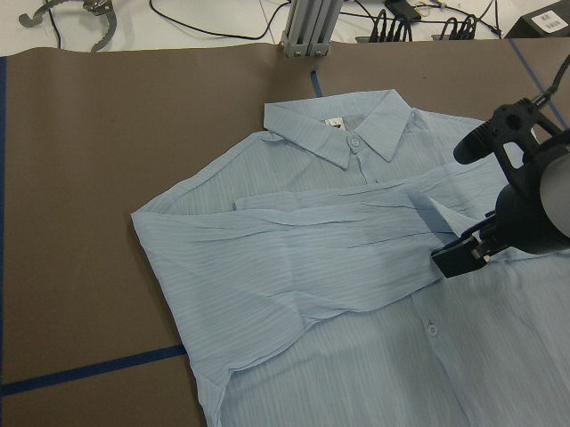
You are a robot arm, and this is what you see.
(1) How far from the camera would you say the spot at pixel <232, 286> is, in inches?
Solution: The range from the camera to the spot at pixel <232, 286> is 17.1 in.
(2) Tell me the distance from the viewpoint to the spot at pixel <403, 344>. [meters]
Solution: The spot at pixel <403, 344> appears at a camera distance of 0.444 m.
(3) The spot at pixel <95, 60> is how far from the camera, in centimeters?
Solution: The distance from the camera to the spot at pixel <95, 60> is 54.0 cm.
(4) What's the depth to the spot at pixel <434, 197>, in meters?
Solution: The z-distance from the camera to the spot at pixel <434, 197> is 0.545 m.
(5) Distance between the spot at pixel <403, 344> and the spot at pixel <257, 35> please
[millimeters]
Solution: The actual distance between the spot at pixel <403, 344> and the spot at pixel <257, 35> is close to 608 mm.
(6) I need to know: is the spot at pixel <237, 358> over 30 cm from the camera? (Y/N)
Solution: Y
